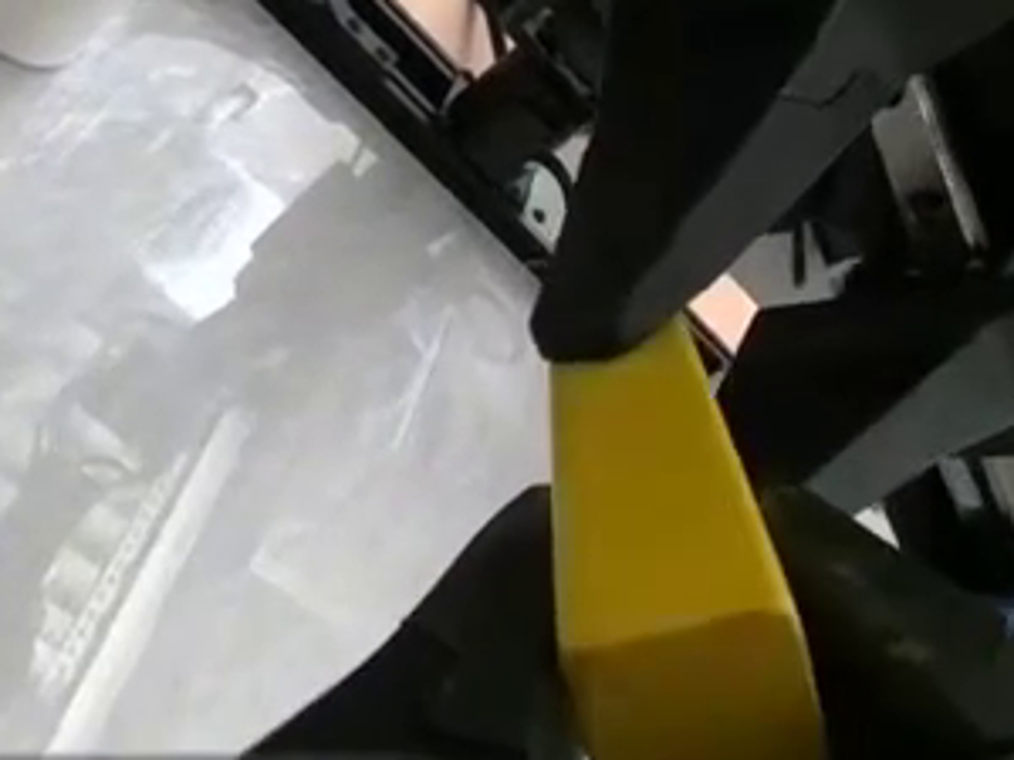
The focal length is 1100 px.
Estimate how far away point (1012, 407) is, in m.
0.150
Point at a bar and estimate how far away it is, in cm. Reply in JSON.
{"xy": [657, 545], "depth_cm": 8.3}
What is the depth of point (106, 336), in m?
0.387
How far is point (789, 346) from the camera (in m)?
0.168
